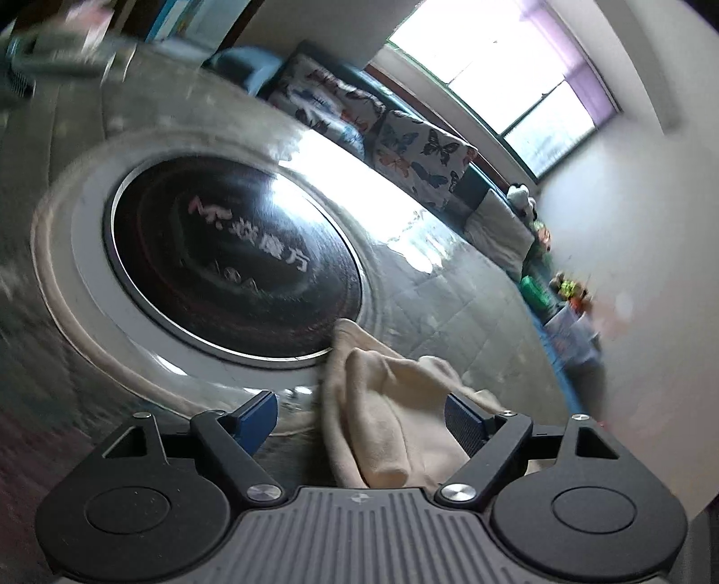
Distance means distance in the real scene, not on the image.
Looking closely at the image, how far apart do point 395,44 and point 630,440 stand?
127.40 inches

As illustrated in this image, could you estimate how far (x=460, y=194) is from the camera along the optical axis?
210.9 cm

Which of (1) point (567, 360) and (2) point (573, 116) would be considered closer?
(1) point (567, 360)

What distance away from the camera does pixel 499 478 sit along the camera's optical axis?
66mm

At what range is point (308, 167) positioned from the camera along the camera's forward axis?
40.2cm

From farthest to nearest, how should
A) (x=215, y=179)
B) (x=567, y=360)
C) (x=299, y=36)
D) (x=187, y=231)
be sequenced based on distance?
(x=567, y=360), (x=299, y=36), (x=215, y=179), (x=187, y=231)

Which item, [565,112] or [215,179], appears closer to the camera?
[215,179]

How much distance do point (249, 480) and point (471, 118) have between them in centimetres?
300.8

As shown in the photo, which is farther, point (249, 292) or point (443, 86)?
point (443, 86)

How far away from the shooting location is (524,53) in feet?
6.260

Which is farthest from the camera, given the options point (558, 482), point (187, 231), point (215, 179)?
point (215, 179)

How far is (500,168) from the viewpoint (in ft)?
8.784

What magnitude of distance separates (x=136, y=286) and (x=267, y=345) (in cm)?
9.4

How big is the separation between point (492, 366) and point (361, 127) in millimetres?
1703

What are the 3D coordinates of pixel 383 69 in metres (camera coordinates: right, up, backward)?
(0.177, 1.857, -2.010)

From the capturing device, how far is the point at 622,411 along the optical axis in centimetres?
152.8

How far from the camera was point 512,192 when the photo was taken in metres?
2.262

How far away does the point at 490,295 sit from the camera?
574 mm

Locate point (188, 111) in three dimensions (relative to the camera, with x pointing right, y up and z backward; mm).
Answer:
(-204, 242, -302)

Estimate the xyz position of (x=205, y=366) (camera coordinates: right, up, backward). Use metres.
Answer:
(-0.088, -0.029, -0.173)

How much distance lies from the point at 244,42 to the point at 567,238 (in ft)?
9.267

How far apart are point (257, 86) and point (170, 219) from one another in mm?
1339

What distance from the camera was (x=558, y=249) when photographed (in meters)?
2.450
